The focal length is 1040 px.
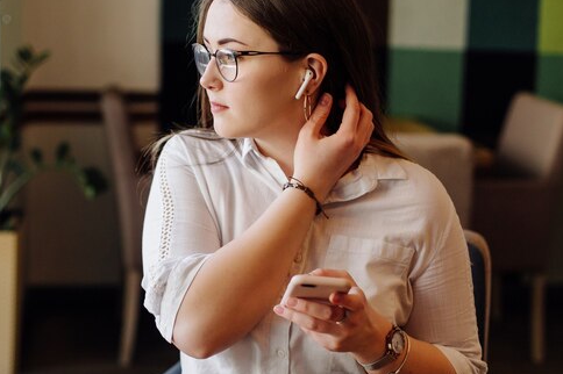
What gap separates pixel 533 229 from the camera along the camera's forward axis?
156 inches

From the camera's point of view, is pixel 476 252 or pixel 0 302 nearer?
pixel 476 252

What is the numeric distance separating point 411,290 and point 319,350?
0.58 ft

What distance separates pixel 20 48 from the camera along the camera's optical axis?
158 inches

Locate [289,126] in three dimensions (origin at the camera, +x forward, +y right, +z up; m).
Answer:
(1.71, 0.01, 0.10)

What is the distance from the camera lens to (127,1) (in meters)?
4.26

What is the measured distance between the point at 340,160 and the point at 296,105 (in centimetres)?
13

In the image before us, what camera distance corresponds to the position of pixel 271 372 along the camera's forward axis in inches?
62.4

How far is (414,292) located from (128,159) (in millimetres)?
2118

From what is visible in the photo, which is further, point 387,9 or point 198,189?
point 387,9

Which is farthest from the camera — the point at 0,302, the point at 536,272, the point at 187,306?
the point at 536,272

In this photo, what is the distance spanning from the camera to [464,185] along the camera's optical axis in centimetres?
344

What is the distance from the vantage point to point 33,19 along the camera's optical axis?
419 cm

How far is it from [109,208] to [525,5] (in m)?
1.97

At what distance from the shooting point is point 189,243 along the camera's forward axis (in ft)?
5.26

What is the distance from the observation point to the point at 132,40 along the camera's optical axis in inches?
169

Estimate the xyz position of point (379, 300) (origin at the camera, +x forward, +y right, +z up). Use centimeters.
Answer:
(161, 15, -17)

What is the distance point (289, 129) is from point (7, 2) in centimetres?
239

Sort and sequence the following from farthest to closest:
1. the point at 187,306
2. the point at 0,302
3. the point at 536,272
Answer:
the point at 536,272
the point at 0,302
the point at 187,306

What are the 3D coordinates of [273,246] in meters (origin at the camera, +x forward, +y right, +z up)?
(1.55, -0.01, -0.09)

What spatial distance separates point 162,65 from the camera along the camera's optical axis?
431 centimetres

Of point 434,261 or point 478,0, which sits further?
point 478,0

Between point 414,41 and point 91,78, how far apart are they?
138 cm
